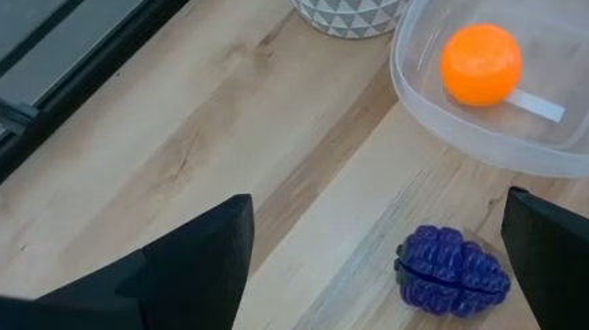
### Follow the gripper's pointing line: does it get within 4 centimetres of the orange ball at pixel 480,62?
No

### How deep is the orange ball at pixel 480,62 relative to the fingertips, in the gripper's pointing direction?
179 millimetres

